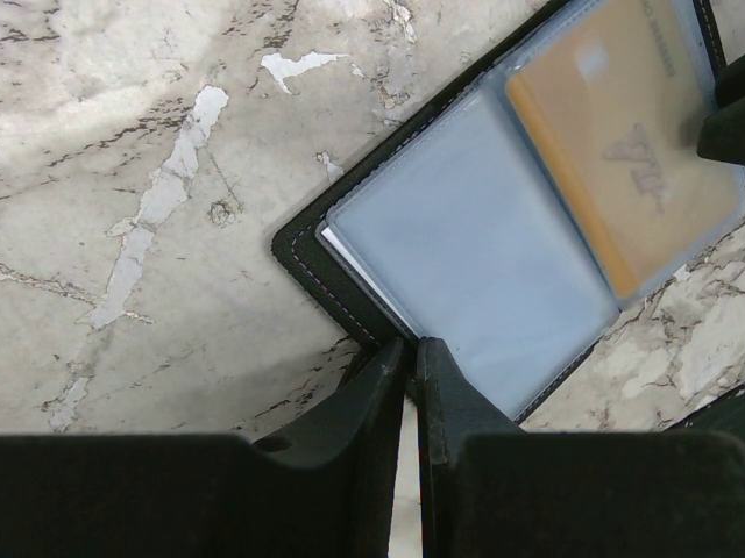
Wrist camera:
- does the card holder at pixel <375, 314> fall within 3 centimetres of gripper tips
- yes
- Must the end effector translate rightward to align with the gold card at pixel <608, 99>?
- yes
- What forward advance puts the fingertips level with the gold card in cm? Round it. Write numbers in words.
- six centimetres
